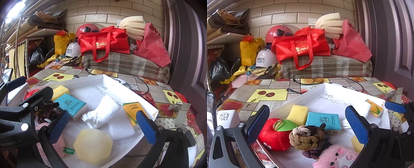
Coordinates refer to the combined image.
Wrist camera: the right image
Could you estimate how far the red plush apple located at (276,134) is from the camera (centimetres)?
12.1 cm

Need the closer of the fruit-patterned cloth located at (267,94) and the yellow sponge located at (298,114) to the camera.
the yellow sponge

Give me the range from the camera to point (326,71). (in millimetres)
636 mm

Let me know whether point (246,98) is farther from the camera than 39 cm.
no

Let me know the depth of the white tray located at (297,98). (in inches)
9.6 in

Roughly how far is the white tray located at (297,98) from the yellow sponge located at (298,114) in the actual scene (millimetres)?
57 mm

